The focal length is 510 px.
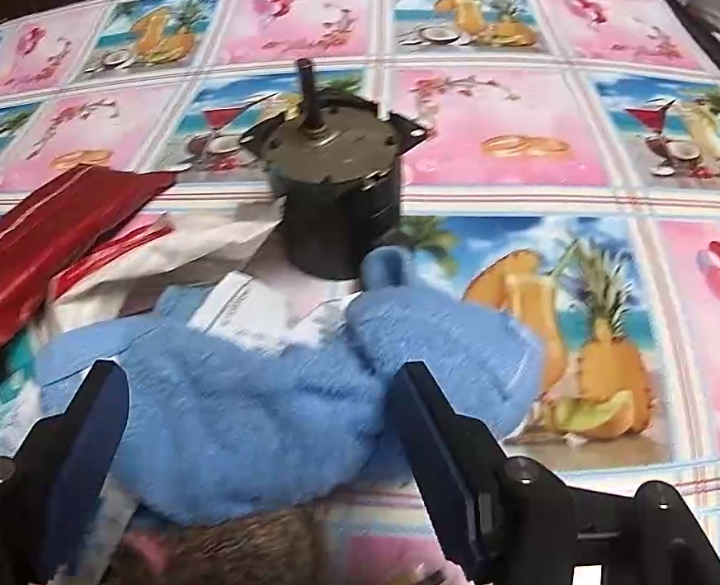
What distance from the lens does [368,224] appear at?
0.654 feet

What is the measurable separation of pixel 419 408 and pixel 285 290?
0.422ft

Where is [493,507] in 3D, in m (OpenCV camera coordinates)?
(0.023, 0.035, 0.077)

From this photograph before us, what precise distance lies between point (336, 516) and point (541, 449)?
0.076 meters

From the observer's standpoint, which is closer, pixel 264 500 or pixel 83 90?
pixel 264 500

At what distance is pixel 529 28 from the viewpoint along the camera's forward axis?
0.359 metres

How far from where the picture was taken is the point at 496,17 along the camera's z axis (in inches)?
14.52

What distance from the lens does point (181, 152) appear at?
0.958ft

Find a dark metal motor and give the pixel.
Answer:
[336,191]

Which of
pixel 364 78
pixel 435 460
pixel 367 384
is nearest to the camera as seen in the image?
pixel 435 460

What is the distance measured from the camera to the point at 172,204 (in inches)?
10.29

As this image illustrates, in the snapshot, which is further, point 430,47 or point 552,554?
point 430,47

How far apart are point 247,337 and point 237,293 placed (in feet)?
0.066

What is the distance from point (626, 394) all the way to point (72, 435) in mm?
188

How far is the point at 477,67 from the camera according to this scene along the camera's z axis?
12.85 inches

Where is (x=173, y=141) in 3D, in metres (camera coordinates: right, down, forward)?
(-0.118, -0.097, 0.301)

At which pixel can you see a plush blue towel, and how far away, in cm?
(258, 405), 13.2 cm

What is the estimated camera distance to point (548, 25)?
0.359m

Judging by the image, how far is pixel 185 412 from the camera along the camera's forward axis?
0.443 ft
